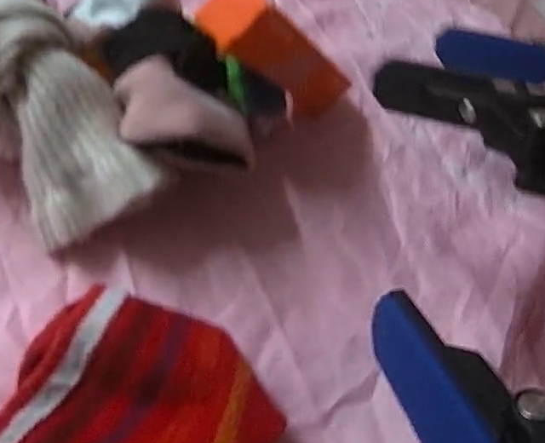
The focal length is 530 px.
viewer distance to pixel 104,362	5.4 inches
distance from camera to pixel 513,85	5.6 inches
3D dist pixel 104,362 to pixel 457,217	6.8 inches
